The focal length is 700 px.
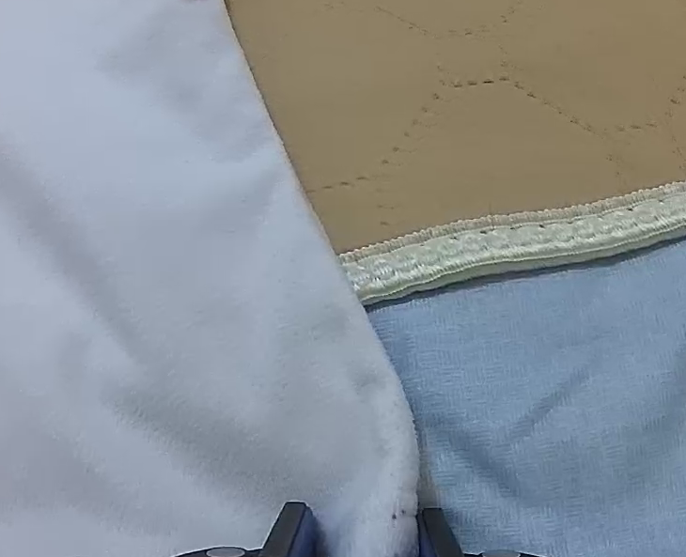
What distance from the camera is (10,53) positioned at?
0.850 feet

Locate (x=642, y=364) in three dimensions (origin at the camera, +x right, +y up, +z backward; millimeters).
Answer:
(72, -20, -158)

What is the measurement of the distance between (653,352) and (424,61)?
11.4 cm

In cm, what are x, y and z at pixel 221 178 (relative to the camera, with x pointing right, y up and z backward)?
(-3.5, 2.9, -19.9)

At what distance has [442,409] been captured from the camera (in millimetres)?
164

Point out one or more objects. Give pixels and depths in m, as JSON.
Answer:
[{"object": "blue striped sheet", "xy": [657, 386], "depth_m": 0.155}]

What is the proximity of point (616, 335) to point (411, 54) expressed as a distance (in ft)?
0.364

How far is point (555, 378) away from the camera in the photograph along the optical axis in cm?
16.2

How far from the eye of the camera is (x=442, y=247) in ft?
0.592

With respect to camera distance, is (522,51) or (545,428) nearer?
(545,428)

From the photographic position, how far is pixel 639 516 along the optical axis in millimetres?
143

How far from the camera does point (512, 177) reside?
0.619ft

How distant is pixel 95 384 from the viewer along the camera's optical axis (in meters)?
0.182

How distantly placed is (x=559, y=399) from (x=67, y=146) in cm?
17.4

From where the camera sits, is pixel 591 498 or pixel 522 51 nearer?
pixel 591 498

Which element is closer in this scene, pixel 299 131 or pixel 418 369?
pixel 418 369

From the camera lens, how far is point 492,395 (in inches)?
6.41

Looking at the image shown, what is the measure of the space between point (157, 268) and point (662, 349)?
0.135m
